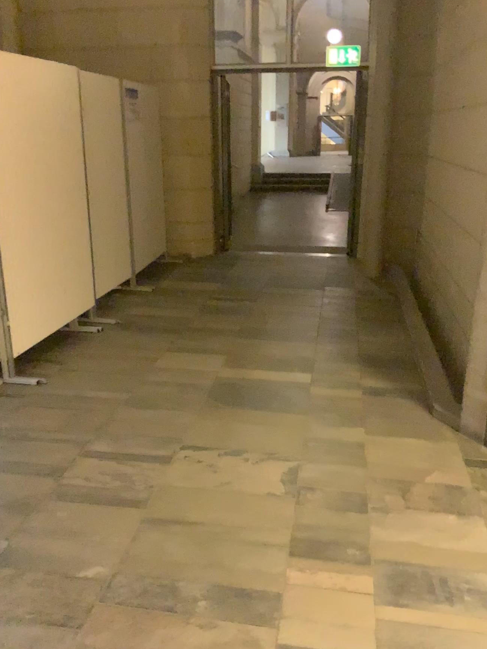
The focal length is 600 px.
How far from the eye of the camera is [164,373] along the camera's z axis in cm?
380

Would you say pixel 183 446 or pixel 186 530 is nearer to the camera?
pixel 186 530

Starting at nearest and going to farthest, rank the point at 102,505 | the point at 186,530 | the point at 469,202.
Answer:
the point at 186,530, the point at 102,505, the point at 469,202

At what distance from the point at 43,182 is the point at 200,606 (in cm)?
291

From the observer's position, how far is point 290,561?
2.17m

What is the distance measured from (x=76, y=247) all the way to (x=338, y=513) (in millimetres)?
2946

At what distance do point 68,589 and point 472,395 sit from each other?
208 cm

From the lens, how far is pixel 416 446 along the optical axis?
296 centimetres

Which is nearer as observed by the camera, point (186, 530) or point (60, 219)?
point (186, 530)

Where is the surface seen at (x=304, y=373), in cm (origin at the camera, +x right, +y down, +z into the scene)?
(39, 31, 380)

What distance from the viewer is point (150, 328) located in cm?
462

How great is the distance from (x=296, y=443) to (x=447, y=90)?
3016 mm

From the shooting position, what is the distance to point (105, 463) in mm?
2793

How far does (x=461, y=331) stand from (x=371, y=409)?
887 mm

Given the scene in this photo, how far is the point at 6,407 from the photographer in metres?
3.34

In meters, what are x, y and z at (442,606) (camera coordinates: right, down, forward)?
(0.65, 0.92, 1.99)

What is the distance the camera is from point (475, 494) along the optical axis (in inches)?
101

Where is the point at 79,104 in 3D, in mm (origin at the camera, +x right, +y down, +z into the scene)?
(-1212, -1632, 4345)

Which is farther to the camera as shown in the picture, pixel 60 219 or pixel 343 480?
pixel 60 219

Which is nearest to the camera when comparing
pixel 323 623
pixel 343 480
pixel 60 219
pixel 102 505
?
pixel 323 623

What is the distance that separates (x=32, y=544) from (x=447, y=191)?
142 inches

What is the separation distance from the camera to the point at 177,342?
433cm

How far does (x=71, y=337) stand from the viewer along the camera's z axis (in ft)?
14.5
